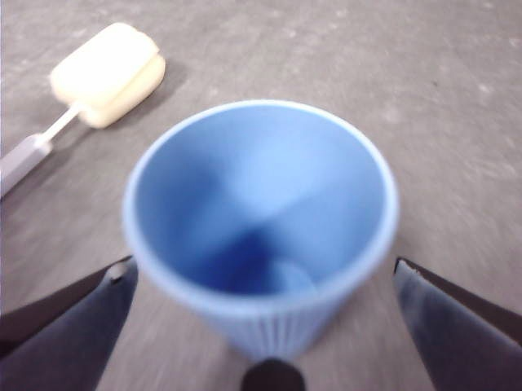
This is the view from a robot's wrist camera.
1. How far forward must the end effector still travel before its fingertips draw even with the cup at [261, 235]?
Around 4.7 cm
